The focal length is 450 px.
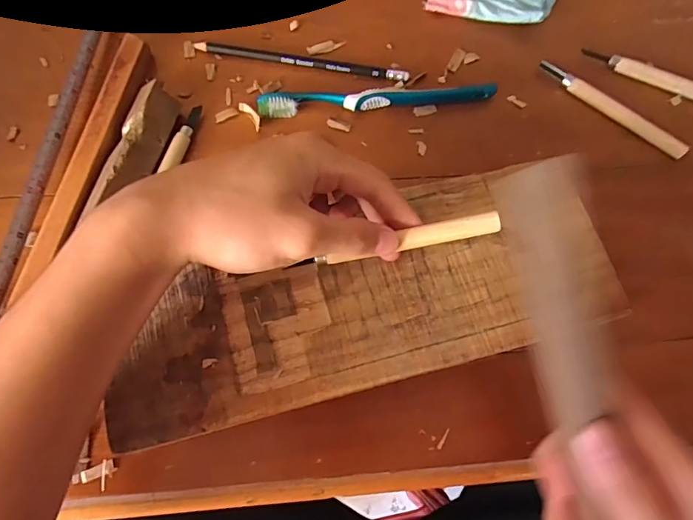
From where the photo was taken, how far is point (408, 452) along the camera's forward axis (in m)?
0.281

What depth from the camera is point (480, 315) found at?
272mm

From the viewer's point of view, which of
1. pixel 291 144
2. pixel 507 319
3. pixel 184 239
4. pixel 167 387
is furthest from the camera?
pixel 507 319

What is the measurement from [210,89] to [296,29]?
92mm

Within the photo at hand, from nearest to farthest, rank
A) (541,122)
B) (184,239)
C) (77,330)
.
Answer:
(77,330), (184,239), (541,122)

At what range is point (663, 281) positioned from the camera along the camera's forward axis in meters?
0.333

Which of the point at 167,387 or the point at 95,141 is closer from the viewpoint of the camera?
the point at 167,387

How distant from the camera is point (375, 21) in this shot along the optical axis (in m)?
0.387

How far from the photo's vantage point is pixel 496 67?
38.6cm

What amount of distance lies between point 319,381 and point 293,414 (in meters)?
0.043

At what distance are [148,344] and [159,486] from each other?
88 millimetres

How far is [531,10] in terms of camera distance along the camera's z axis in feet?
1.292

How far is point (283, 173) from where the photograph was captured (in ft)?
0.694

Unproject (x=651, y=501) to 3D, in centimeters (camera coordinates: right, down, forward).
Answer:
(13.3, 10.5, 20.4)

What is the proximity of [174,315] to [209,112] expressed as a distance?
0.174 m

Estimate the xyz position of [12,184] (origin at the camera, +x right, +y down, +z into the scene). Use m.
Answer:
(-0.242, -0.055, 0.316)

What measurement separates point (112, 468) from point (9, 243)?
156 mm

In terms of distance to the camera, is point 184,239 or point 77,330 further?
point 184,239

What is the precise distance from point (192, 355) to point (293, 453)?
0.087 meters

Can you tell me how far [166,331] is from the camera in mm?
253

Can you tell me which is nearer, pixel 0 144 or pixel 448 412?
pixel 448 412

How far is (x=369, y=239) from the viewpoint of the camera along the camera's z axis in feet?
0.798

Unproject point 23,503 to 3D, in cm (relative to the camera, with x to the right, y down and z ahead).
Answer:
(-13.0, 9.8, 17.6)
